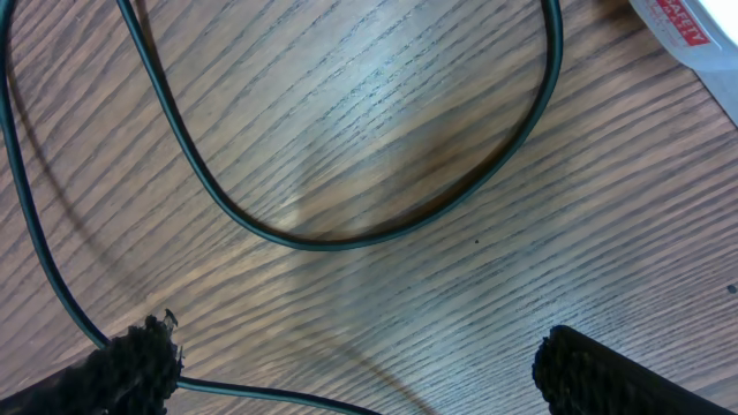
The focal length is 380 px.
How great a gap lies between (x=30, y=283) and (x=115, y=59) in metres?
0.136

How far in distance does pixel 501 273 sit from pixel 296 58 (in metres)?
0.126

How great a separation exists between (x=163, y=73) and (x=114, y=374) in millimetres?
136

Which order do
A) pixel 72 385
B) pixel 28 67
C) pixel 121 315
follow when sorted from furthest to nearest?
pixel 121 315
pixel 28 67
pixel 72 385

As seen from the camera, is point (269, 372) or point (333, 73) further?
point (269, 372)

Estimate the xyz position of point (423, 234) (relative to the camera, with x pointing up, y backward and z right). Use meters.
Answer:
(-0.013, -0.164, 0.025)

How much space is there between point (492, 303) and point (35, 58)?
0.237m

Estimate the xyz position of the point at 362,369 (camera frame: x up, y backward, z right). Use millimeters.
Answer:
(-82, -187, -2)

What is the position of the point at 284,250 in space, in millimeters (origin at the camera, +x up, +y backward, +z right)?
(-21, -176, -38)

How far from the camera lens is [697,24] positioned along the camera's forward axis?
94 millimetres

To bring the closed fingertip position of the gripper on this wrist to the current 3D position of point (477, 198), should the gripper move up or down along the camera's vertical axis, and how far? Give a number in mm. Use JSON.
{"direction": "up", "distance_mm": 38}

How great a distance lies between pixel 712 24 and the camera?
0.300 ft

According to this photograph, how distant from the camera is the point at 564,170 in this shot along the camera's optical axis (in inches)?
5.86

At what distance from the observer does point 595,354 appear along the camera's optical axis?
7.7 cm

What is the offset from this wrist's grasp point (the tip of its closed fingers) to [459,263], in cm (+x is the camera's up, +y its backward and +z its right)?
(0.9, -7.1, 4.2)

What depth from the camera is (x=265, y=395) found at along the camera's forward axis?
6.50 inches

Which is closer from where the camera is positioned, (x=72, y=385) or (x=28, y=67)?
(x=72, y=385)

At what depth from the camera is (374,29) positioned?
0.146 metres

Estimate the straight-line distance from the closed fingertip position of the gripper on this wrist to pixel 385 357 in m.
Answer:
0.098

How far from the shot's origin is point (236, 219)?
0.570ft

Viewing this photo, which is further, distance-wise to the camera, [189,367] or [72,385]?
[189,367]

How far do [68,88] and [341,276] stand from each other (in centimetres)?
15.4

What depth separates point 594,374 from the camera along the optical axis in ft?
0.249

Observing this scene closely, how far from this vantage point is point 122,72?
16.5cm

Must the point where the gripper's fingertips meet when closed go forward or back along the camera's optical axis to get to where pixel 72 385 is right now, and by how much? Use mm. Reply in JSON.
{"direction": "back", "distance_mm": 33}

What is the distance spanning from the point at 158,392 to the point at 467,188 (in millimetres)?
125

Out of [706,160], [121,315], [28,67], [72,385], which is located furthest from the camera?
[121,315]
